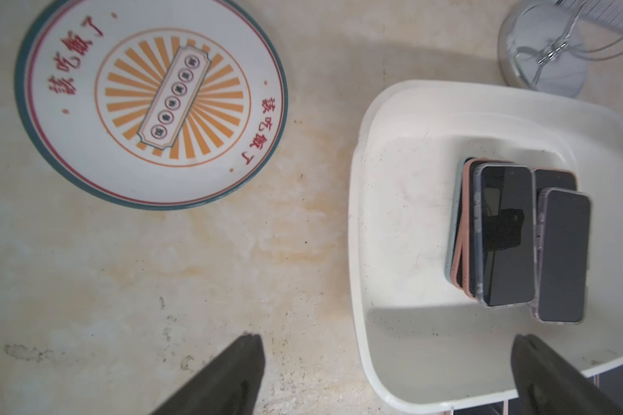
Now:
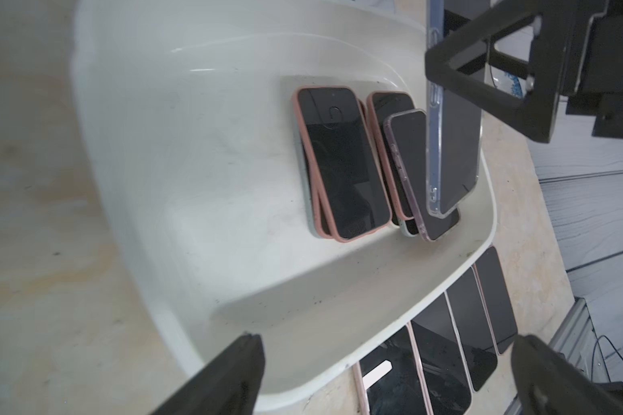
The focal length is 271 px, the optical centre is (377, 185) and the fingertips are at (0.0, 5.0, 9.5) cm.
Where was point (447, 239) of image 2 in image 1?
[573, 331]
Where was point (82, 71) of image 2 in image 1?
[357, 158]
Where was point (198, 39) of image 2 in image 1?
[411, 117]
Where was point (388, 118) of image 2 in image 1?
[548, 189]
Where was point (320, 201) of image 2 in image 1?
[461, 257]
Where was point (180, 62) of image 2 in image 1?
[394, 131]
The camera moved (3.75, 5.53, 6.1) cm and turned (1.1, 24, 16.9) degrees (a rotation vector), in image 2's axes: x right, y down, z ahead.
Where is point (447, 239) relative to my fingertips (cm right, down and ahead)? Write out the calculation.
In image 1: (573, 331)
Lens distortion: small, but non-square pixels can throw off triangulation
Depth by eye ≈ 34.2 cm
Right of the camera ≈ 8.9 cm
Down from the camera ≈ 6.3 cm
Offset = (right, down, depth) - fingertips = (8.9, 6.3, 34.2) - (0.0, 5.0, 9.5) = (8.9, 1.3, 24.7) cm
If I closed now, would that point be between the fingertips? no
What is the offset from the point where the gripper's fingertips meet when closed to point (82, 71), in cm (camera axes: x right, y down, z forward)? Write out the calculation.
In image 1: (357, 158)
Lens distortion: small
Corrected for the turn = (357, 158) rotated by (-1.1, -24, -16.9) degrees = (226, 186)
Disparity in x = 226 - 82 = 144 px
Pixels from centre = 226 - 377 = -151 px
Depth = (focal length · move right - pixels from centre · move ahead) / disparity = (271 · 3.75 - (-151) · 6.1) / 144 = (1016.25 - (-921.1)) / 144 = 1937.35 / 144 = 13.5 cm
Right of the camera ≈ -14.7 cm
Down from the camera ≈ -5.4 cm
Offset = (right, down, depth) - fingertips = (-14.7, -5.4, 13.5) - (0.0, 5.0, 9.5) = (-14.7, -10.4, 4.0) cm
If I closed now, would that point be between the fingertips? no
